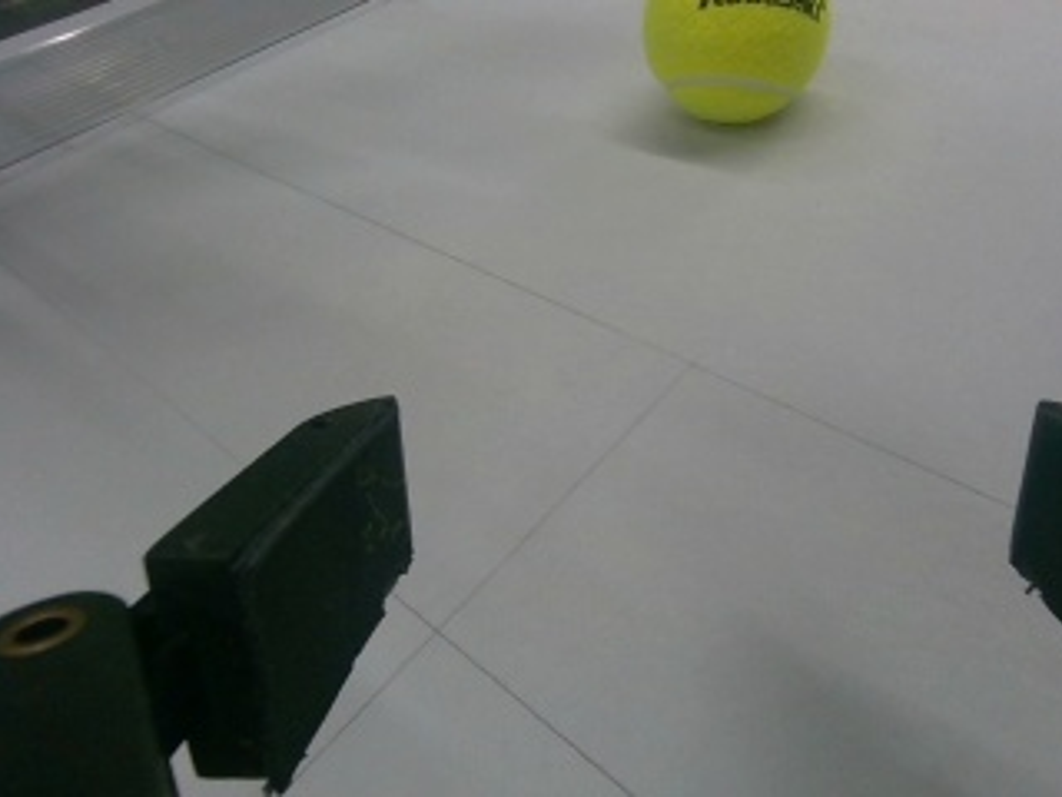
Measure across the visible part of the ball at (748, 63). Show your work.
True span ≈ 6.1 cm
Edge pixels: (648, 63), (821, 63)
Span in the image = 821 − 648 = 173 px
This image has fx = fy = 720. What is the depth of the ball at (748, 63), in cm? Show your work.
Depth = focal length × true span ÷ span in the image = 720 × 6.1 ÷ 173 = 25.4 cm
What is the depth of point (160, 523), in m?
0.18
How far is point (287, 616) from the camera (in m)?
0.07
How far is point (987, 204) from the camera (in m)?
0.23
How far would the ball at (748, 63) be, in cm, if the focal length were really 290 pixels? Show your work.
Depth = focal length × true span ÷ span in the image = 290 × 6.1 ÷ 173 = 10.2 cm
